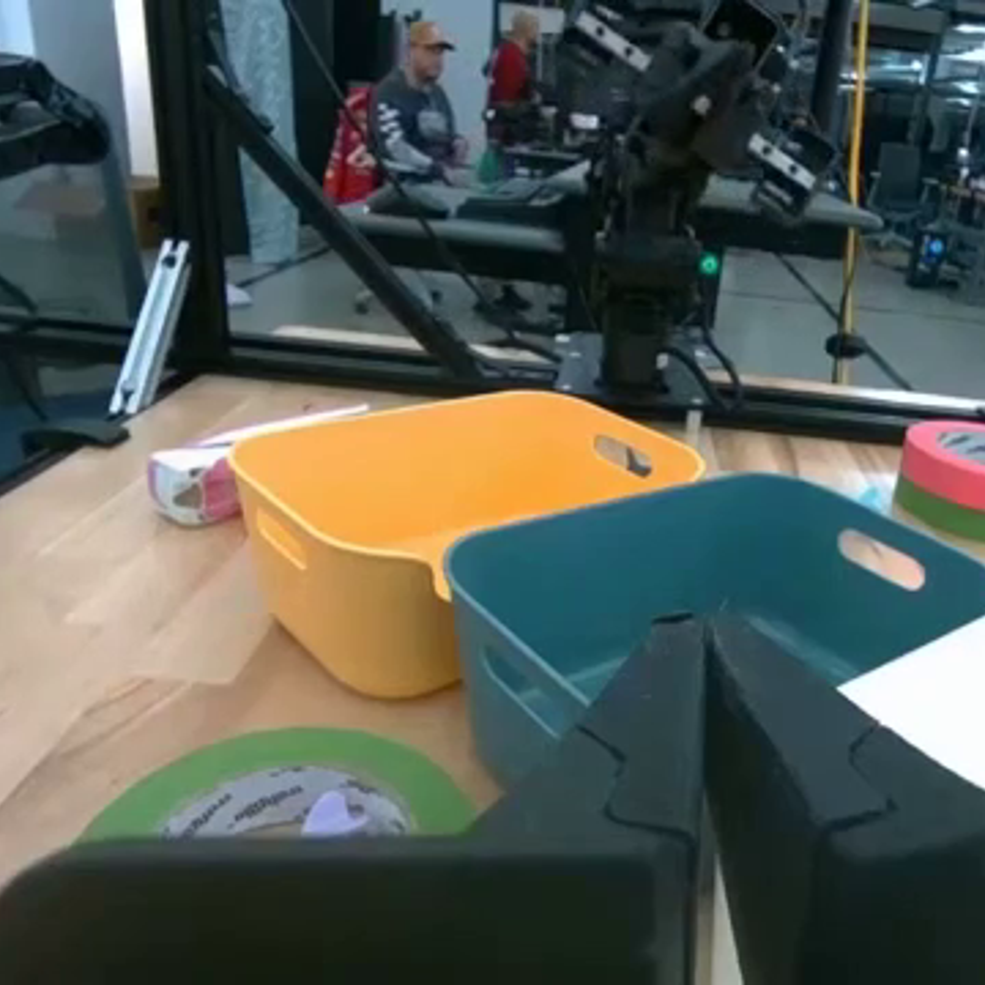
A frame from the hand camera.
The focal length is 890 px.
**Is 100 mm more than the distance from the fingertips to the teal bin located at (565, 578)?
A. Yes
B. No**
B

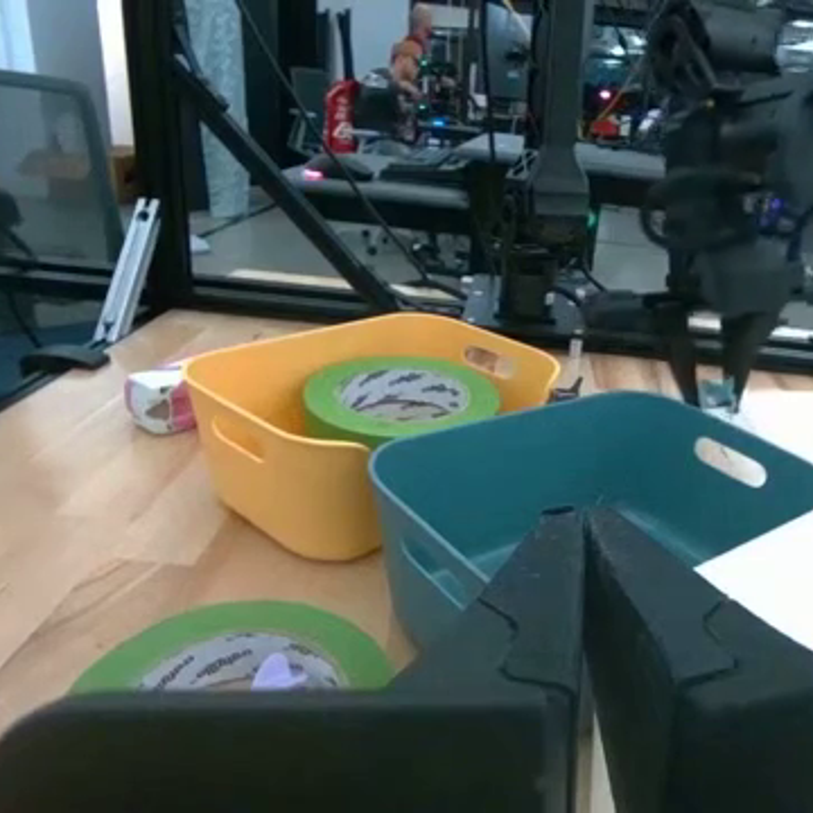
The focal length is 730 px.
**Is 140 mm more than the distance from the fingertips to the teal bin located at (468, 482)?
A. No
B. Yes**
A

